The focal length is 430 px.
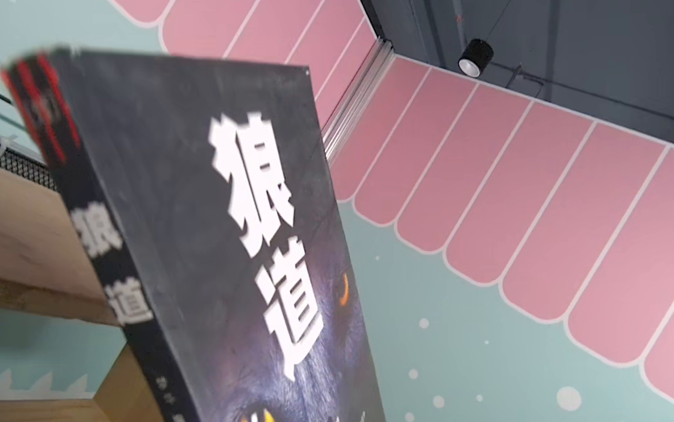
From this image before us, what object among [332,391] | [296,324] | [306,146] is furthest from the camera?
[306,146]

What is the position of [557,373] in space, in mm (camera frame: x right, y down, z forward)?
(323, 224, 620)

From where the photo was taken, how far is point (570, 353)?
623 millimetres

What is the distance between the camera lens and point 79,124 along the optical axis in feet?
0.31

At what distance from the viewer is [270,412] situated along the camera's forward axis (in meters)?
0.14

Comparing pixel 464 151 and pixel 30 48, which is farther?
pixel 464 151

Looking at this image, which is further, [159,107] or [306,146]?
[306,146]

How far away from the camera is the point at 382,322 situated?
0.75m

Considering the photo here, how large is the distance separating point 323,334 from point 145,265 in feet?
0.35

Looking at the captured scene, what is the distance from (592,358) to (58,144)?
0.70 metres

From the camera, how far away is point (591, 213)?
0.68 metres

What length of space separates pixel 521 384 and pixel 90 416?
0.59 metres

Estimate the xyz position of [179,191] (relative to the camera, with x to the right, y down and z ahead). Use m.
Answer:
(-0.044, -0.004, 0.120)

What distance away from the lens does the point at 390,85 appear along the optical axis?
0.92 metres

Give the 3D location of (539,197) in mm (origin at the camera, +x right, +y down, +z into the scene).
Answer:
(328, -16, 719)

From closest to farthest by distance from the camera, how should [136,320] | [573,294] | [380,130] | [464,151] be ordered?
[136,320] → [573,294] → [464,151] → [380,130]

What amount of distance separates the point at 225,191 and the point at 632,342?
0.67 metres

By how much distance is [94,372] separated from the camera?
69.1 cm

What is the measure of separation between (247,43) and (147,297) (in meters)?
0.67

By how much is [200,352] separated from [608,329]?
0.67 metres

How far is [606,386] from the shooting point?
592mm

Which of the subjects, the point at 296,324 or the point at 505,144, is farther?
the point at 505,144

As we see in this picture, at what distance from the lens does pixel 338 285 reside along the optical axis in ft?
0.74
